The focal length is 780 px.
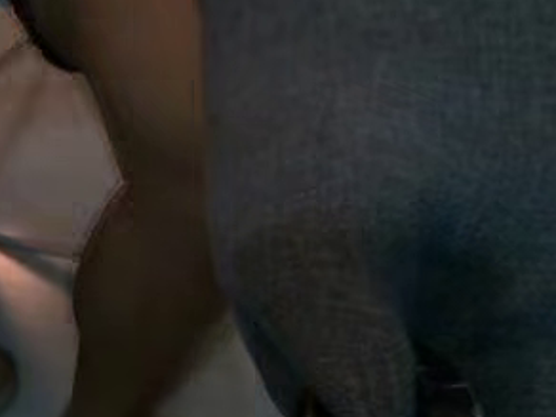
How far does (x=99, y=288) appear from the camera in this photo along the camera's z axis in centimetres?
60.2

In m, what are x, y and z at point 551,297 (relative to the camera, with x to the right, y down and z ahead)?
(0.038, 0.012, 0.107)

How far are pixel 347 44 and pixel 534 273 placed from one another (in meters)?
0.044

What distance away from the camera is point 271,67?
122 millimetres

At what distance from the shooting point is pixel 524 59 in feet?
0.389

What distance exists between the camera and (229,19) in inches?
5.32

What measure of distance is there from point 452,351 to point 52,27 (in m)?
0.510

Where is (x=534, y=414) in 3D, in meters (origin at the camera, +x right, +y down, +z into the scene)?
(0.035, 0.028, 0.102)

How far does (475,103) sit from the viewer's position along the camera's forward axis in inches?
4.54

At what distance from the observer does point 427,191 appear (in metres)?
0.106

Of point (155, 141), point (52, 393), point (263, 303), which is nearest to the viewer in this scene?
point (263, 303)

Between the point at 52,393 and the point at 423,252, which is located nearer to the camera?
the point at 423,252

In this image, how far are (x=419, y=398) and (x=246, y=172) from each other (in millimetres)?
45

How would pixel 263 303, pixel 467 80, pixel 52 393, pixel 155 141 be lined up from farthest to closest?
pixel 52 393, pixel 155 141, pixel 467 80, pixel 263 303

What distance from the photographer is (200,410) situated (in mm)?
838

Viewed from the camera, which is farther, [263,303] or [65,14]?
[65,14]

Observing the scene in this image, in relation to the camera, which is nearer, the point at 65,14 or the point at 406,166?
the point at 406,166

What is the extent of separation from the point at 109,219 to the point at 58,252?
0.461 meters

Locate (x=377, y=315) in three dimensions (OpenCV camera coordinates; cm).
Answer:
(1.1, 1.1, 8.3)

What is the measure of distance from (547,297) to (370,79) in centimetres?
4.1

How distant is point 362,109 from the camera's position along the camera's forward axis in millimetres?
111

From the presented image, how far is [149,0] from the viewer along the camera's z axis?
0.482 meters
